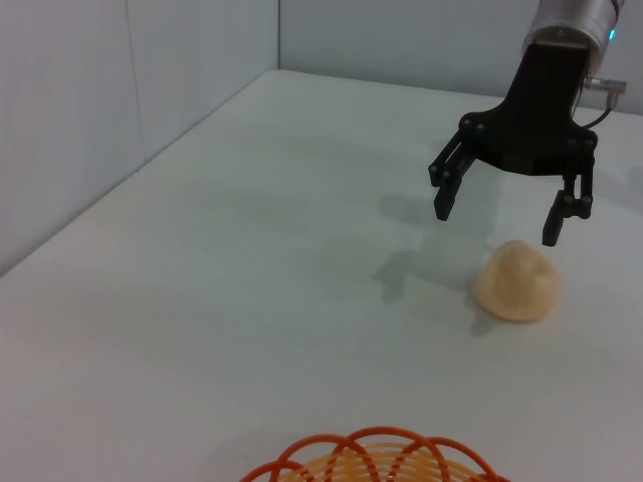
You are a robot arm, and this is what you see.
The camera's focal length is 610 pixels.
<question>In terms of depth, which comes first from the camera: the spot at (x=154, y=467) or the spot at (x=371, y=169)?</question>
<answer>spot at (x=154, y=467)</answer>
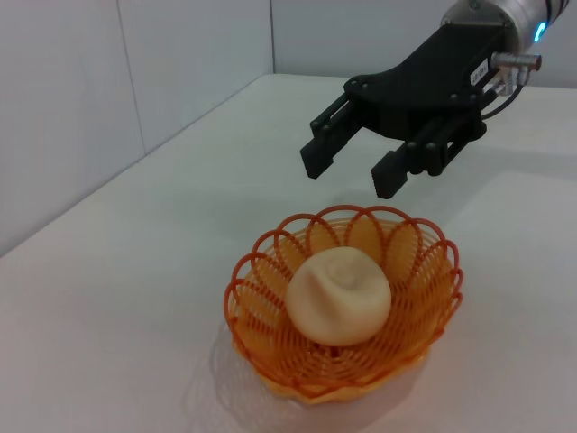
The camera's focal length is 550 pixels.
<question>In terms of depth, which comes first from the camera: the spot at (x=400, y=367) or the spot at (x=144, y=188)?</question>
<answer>spot at (x=400, y=367)</answer>
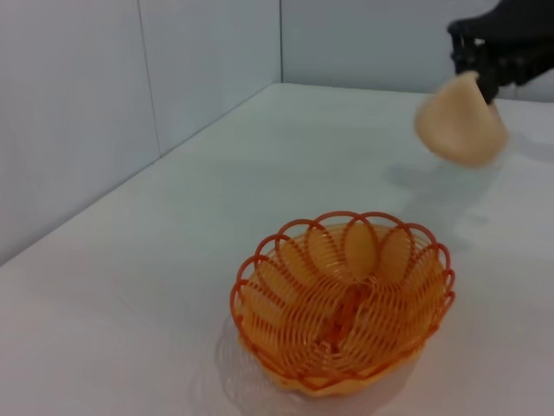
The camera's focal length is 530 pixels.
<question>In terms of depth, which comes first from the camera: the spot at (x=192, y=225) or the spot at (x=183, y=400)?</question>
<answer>spot at (x=183, y=400)</answer>
